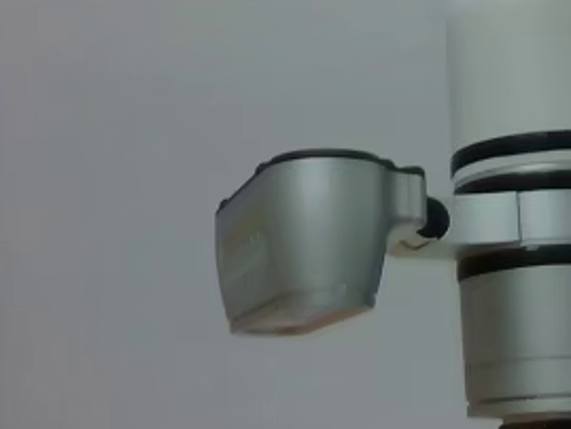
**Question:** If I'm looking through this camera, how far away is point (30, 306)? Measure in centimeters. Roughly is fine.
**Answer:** 89cm

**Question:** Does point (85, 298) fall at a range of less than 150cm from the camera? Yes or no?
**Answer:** yes

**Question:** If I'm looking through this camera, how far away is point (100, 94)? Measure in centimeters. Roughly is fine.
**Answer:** 89cm

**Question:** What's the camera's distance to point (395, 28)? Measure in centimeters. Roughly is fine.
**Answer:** 84cm

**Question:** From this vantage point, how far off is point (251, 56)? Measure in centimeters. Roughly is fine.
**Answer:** 86cm

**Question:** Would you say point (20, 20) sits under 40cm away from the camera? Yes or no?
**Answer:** no

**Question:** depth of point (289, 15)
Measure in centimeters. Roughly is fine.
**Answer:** 86cm

